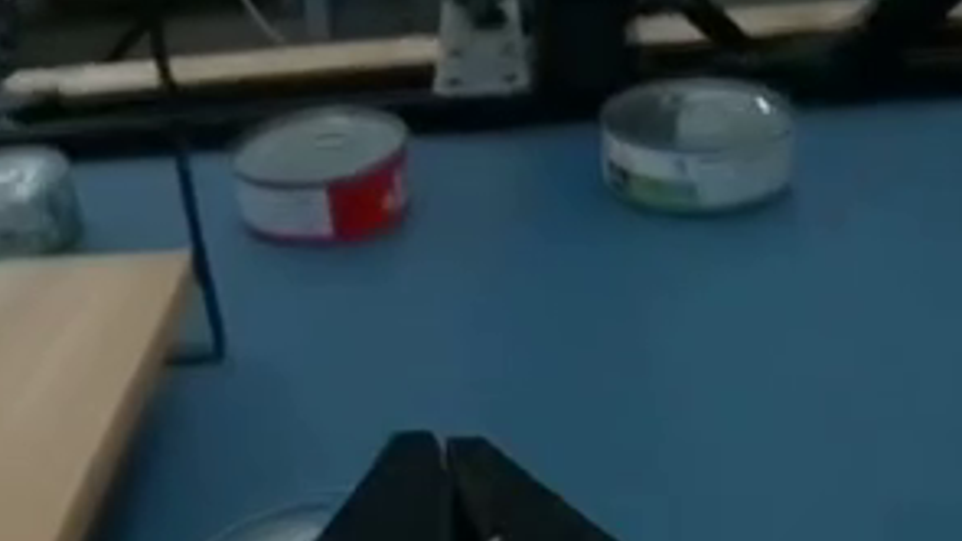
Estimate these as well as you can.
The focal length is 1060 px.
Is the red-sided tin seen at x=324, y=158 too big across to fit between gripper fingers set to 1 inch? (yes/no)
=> yes
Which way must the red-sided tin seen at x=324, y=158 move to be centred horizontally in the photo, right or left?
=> right
